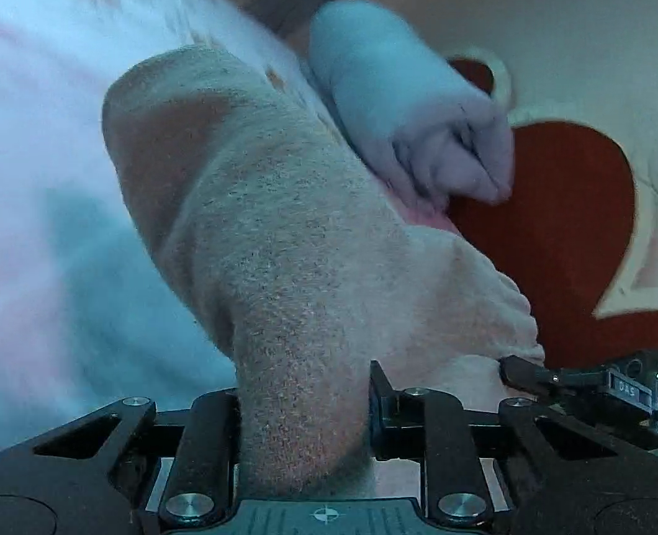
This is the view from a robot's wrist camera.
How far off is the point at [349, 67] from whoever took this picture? Depth: 1.04 meters.
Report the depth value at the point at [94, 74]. Somewhere near 0.35 meters.
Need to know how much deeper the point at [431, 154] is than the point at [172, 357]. By about 0.78 meters.
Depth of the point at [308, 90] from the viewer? It's about 1.05 meters away.
